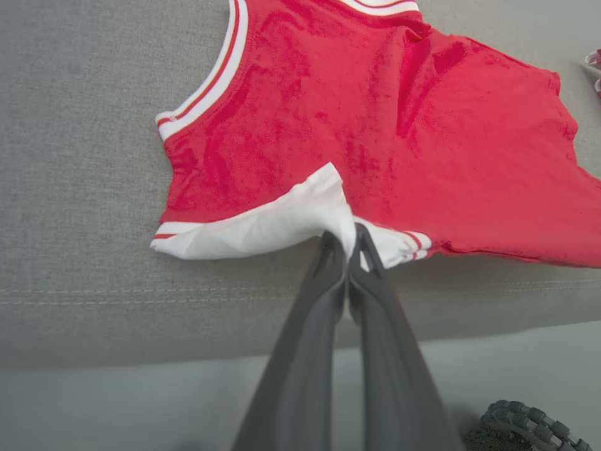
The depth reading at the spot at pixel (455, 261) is 26 cm.
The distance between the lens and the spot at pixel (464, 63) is 32 cm.
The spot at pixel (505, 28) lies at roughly 39 cm from the camera.
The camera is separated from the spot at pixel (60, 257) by 20 cm.
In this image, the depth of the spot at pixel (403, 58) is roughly 28 cm.
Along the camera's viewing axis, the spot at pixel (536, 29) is 43 cm out.
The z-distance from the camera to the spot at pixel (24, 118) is 21 cm.
